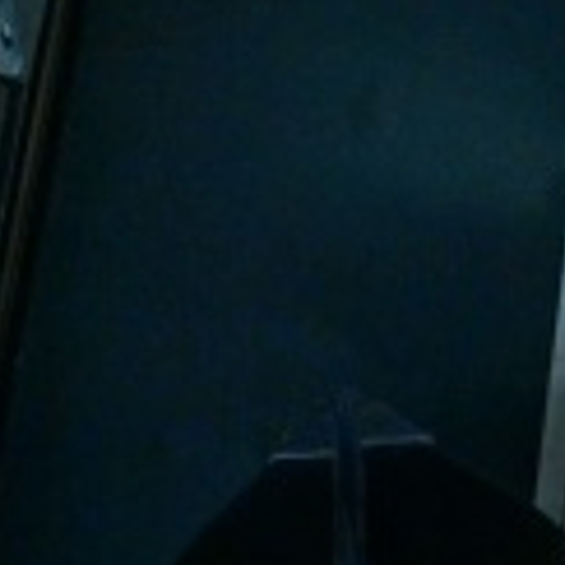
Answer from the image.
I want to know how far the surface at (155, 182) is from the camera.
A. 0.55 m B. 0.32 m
B
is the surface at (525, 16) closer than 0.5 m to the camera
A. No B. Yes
B
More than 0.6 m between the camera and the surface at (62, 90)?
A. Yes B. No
B
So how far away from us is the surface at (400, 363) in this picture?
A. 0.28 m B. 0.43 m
A
